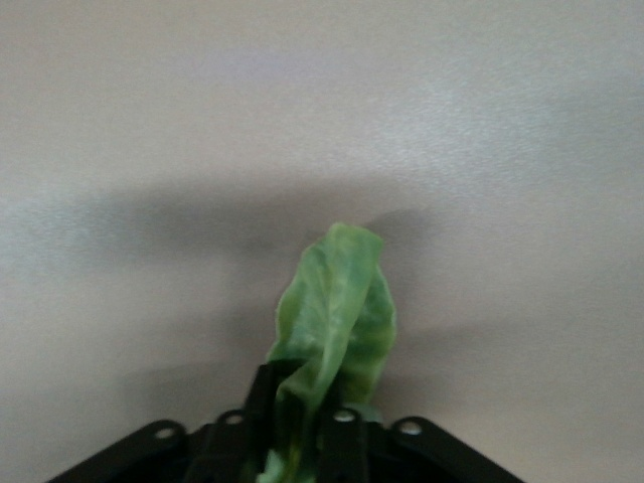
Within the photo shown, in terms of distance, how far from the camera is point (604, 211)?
0.464 ft

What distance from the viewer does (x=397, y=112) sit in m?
0.140

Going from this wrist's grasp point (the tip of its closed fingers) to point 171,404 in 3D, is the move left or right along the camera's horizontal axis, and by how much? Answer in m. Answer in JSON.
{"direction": "left", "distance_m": 0.053}

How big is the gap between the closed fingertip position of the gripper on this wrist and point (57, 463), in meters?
0.111

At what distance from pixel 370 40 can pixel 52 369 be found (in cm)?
18.2

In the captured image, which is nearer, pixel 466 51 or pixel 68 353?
pixel 466 51

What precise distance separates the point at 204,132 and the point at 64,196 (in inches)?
2.42

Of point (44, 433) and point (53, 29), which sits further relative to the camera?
point (44, 433)

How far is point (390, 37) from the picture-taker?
13.6cm

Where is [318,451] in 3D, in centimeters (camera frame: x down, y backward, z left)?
(6.4, -11.8, 0.2)

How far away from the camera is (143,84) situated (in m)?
0.143

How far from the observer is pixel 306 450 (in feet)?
0.387

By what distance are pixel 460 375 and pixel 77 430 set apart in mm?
162

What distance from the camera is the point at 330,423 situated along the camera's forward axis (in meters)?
0.113

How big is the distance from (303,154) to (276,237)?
0.033 metres

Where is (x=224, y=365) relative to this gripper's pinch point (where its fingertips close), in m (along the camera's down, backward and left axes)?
(-0.010, 0.007, 0.029)

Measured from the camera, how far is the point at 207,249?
15.1 cm

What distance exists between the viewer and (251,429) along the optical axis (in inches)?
4.48

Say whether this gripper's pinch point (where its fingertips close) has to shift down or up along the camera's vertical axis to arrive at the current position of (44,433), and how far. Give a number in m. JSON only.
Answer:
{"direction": "down", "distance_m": 0.022}

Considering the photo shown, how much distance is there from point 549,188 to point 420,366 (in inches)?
3.26

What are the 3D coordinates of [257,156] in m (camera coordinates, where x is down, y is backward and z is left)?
(-0.032, -0.145, 0.025)

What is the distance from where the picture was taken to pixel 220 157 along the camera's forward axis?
0.145 metres

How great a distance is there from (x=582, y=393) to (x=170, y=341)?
165 mm

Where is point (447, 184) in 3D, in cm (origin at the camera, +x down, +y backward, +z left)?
(-2.1, -14.3, -4.5)
